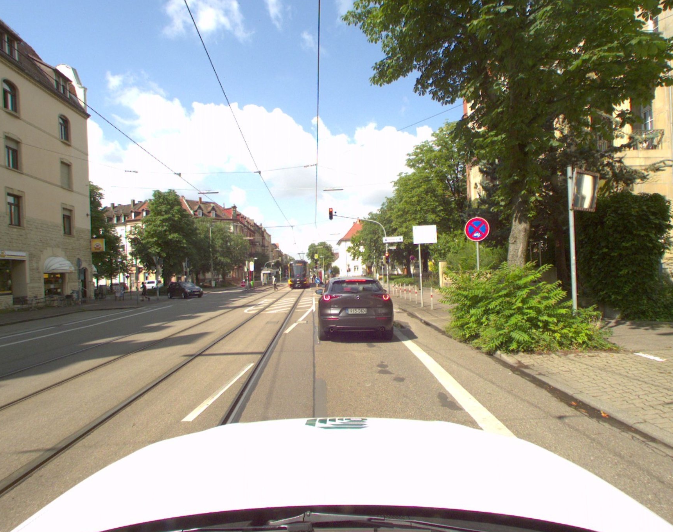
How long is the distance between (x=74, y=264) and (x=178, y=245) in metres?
19.1

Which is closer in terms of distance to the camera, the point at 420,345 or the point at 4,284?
the point at 420,345

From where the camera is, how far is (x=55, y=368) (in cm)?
690

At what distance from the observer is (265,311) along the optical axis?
56.6 ft

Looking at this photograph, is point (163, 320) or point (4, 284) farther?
point (4, 284)

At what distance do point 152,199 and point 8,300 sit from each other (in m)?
27.4

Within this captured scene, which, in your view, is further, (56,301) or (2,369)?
(56,301)

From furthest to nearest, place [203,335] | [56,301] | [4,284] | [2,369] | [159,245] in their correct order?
[159,245] > [4,284] > [56,301] > [203,335] > [2,369]

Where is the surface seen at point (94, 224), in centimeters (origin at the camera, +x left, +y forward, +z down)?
(2381, 3690, -393)

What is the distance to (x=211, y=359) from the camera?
709cm

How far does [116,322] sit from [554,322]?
1617 cm

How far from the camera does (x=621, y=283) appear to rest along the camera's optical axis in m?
9.52

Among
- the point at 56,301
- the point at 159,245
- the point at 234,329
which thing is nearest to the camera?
the point at 234,329

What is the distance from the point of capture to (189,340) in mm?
9548

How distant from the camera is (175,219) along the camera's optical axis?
47.4 m

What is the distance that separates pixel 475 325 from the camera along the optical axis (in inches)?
327

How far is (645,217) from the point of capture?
9.18 metres

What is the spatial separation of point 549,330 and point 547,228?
8.24 metres

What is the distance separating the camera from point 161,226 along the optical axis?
155 ft

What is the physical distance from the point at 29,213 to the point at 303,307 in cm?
1991

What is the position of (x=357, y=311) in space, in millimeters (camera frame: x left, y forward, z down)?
(-477, 8683, 1045)

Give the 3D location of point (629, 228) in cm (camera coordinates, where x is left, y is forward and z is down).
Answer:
(-706, 928, -88)

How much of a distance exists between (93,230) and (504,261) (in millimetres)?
39231
